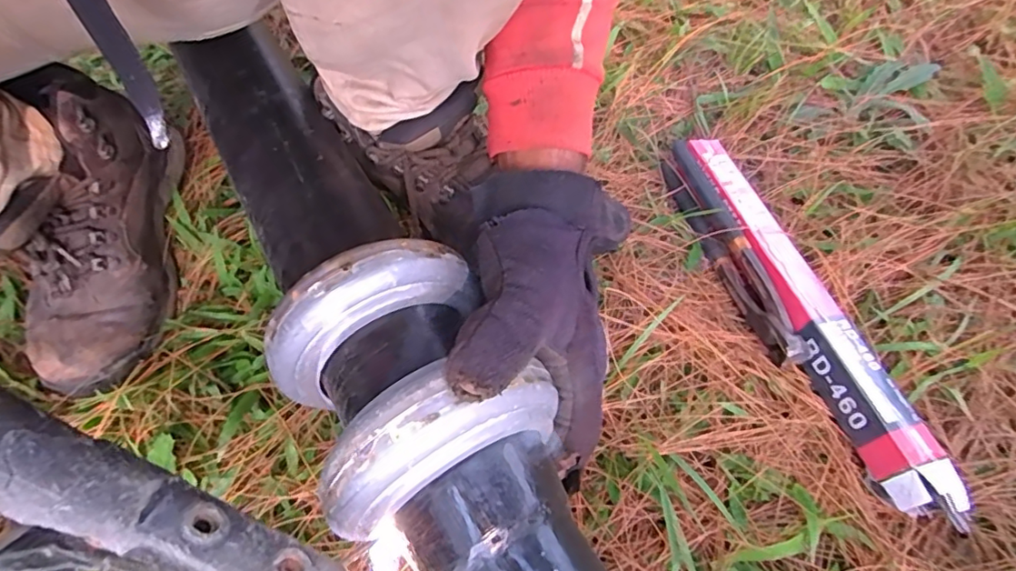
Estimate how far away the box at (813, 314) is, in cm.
41.3
